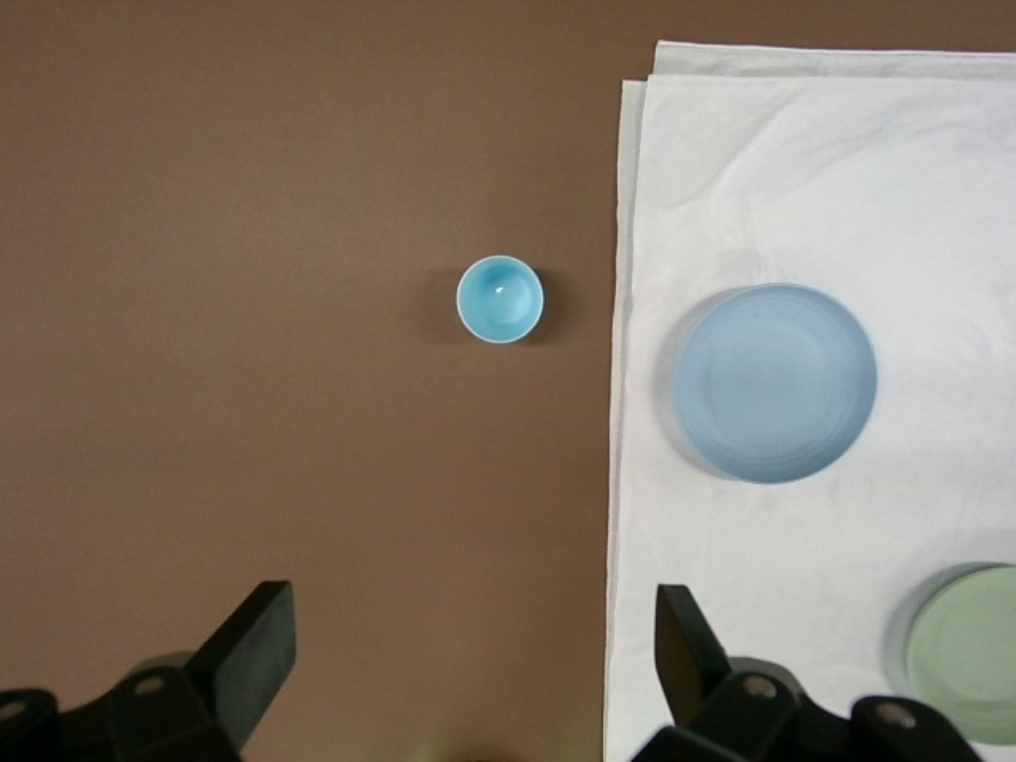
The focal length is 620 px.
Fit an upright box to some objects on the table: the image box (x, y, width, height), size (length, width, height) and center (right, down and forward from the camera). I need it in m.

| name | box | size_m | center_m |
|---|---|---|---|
| light blue cup | [457, 256, 88, 87] | [0.082, 0.081, 0.028] | [-0.007, -0.082, 0.611] |

